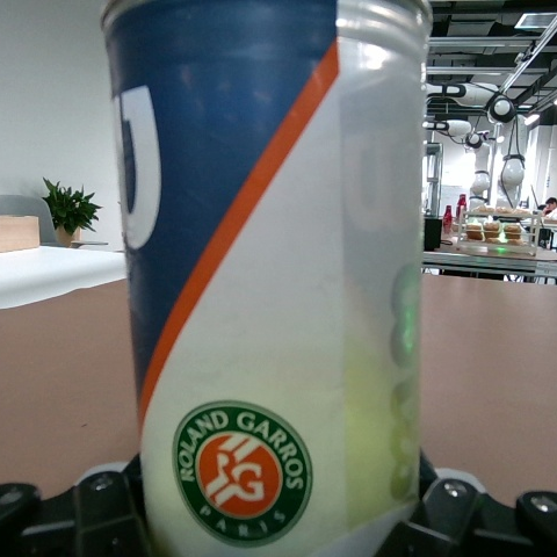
In gripper coordinates, the vertical delta from the gripper's pointing axis to the can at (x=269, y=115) is ninety-nine millimetres up.
